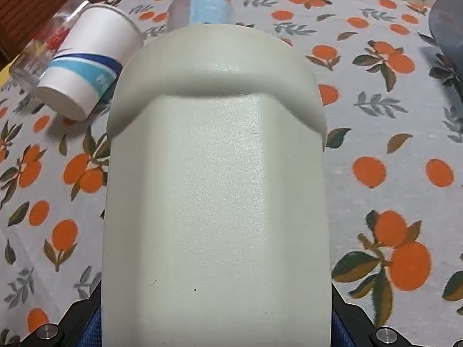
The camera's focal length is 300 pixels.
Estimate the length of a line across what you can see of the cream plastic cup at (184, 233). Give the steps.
Actual size ≈ 6.4 cm
Opposite edges: (103, 233), (329, 233)
Apparent size = 329 − 103 = 226 px
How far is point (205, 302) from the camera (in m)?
0.07
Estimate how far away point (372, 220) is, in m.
0.15
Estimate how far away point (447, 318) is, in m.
0.11
